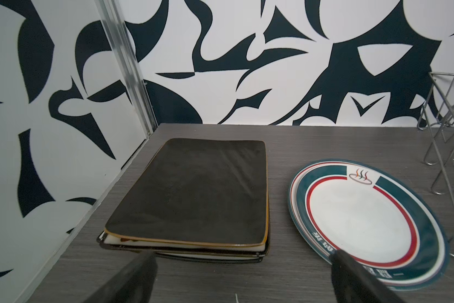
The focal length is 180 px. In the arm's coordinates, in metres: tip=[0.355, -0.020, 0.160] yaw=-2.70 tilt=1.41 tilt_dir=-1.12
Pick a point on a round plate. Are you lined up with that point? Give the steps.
Round plate: pixel (355, 211)
Spot straight below the gripper: below the image
Error right in the image ≈ 0.178 m
Error up in the image ≈ 0.137 m
Image right, in the arm's axes = (cos(yaw), sin(yaw)) = (cos(-2.70), sin(-2.70)) = (-0.904, -0.427)
Image up, in the arm's axes = (-sin(yaw), cos(yaw)) = (0.427, -0.904)
Move = error right × image right + error up × image up = 0.178 × (-0.904, -0.427) + 0.137 × (0.427, -0.904) = (-0.102, -0.200) m
New position = tip + move = (0.355, -0.020) + (-0.102, -0.200) = (0.253, -0.220) m
Length of the move = √((-0.102)² + (-0.200)²) = 0.225 m
Lined up (within 0.02 m)? 0.225 ≥ 0.02, so no
